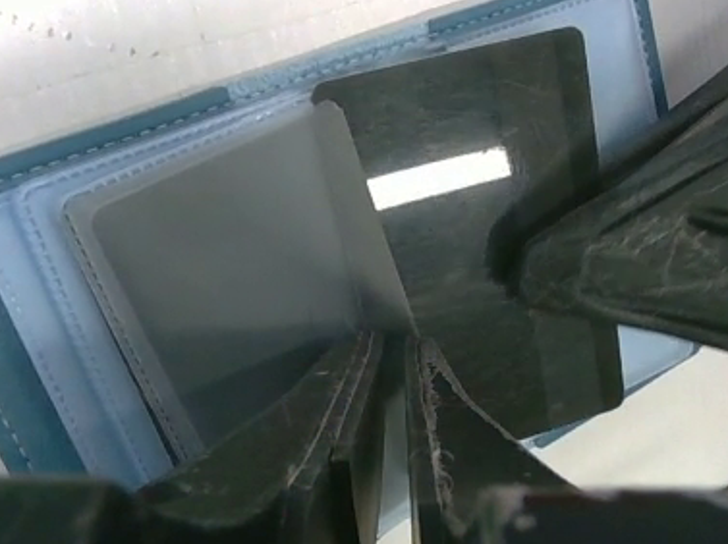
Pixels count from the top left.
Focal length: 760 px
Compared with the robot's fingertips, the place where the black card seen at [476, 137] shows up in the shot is higher.
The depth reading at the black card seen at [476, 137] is 14.8 centimeters.
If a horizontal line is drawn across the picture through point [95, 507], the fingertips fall above it.
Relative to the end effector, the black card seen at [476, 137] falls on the right.
